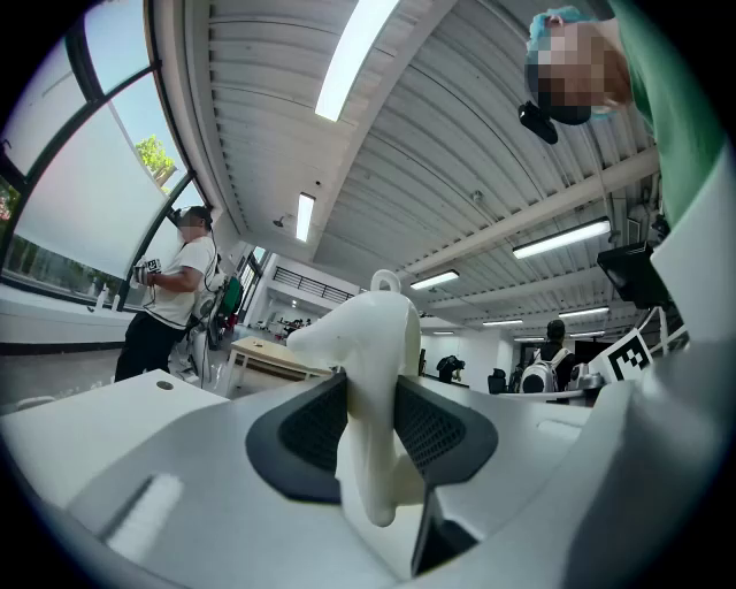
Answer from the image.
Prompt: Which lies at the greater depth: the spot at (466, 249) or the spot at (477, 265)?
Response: The spot at (477, 265).

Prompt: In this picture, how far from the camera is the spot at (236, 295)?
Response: 375 centimeters.

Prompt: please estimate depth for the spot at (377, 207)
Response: 227 centimeters.

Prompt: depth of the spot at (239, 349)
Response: 132 centimeters.

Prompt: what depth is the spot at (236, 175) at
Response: 204 centimeters.

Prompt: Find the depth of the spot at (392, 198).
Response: 204 centimeters.

